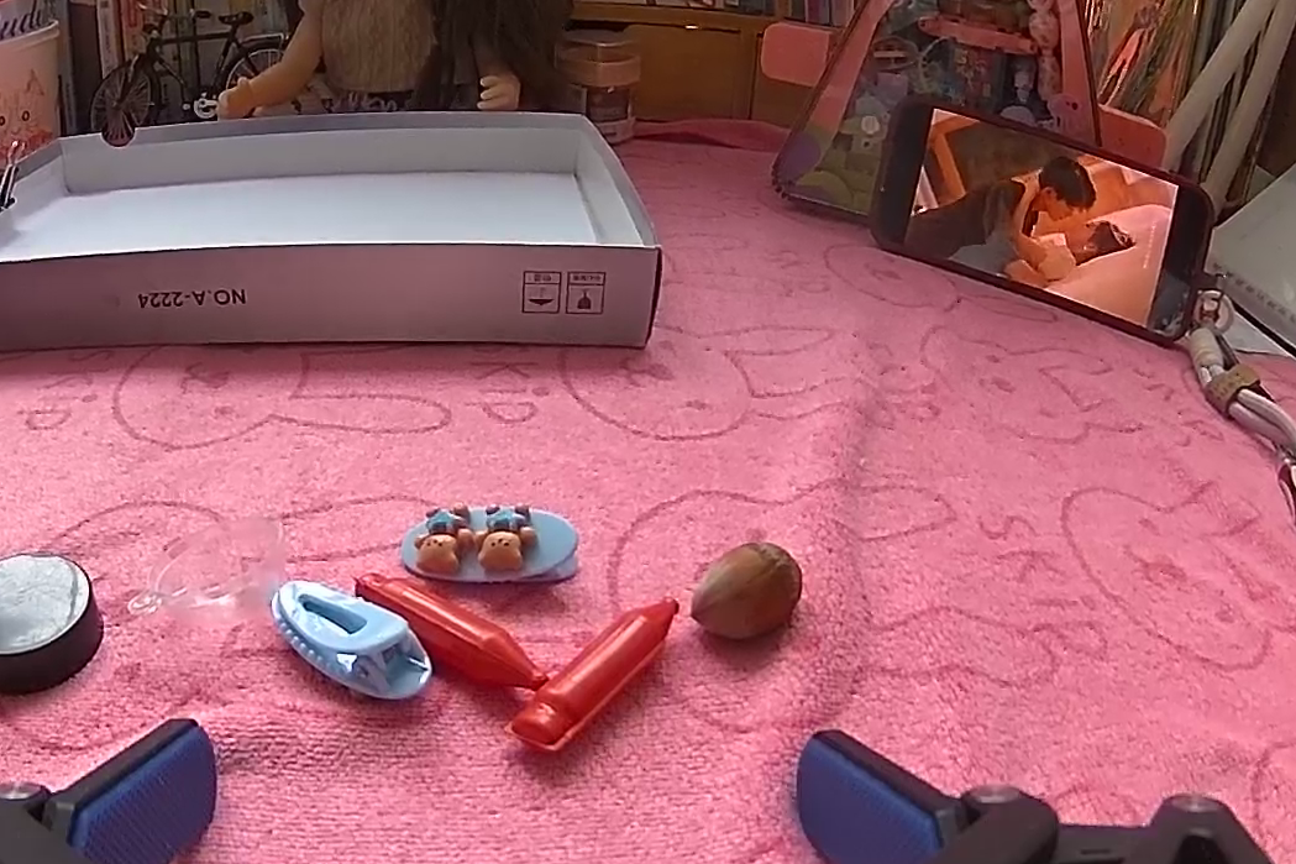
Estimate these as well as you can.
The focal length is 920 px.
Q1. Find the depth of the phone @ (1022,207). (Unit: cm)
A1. 37.2

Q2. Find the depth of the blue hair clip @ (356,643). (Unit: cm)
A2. 16.6

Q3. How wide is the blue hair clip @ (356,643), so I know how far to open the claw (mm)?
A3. 16

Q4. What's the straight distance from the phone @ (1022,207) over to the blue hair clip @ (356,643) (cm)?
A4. 38.0

